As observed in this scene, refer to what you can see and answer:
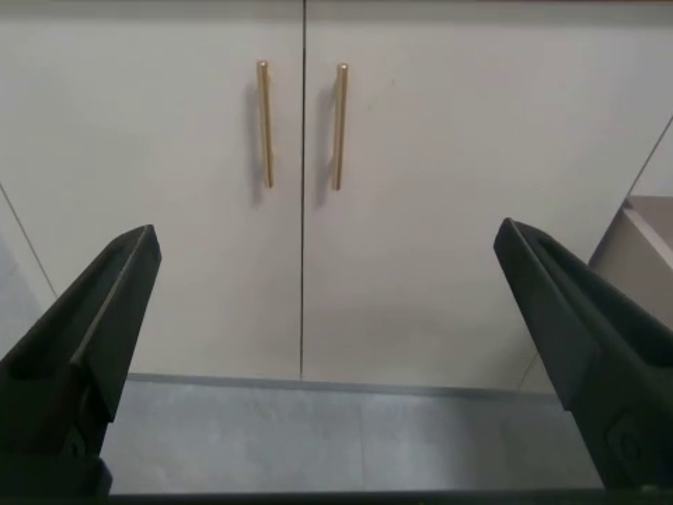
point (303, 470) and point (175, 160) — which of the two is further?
point (303, 470)

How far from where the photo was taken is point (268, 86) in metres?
0.430

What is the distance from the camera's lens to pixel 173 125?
481mm

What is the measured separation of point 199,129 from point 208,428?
59.5cm

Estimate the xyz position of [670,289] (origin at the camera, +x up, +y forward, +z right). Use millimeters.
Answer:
(-39, 505, 351)

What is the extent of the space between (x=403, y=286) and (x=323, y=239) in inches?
5.59

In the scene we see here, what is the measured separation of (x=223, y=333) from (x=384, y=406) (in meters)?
0.371

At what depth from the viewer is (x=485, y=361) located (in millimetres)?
773

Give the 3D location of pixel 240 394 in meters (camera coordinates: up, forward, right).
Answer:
(-0.287, 0.896, -0.195)

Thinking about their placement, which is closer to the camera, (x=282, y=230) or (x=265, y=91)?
(x=265, y=91)

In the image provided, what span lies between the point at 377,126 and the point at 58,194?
1.300 ft

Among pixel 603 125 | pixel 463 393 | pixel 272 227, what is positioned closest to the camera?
pixel 603 125

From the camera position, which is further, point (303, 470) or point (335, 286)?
point (303, 470)

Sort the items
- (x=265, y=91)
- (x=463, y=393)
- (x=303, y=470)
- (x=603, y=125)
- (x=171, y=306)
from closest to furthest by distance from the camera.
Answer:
(x=265, y=91)
(x=603, y=125)
(x=171, y=306)
(x=303, y=470)
(x=463, y=393)

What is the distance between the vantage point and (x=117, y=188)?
20.94 inches

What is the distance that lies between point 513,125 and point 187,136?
0.349 m

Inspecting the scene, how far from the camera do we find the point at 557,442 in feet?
2.855

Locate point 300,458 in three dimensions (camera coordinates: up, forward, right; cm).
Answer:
(-37.4, 81.5, -6.6)

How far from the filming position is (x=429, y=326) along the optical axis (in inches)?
28.05

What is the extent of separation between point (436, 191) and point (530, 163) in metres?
0.104

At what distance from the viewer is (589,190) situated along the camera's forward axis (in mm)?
548

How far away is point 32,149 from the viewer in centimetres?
49.4

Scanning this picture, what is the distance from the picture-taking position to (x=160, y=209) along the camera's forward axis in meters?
0.554
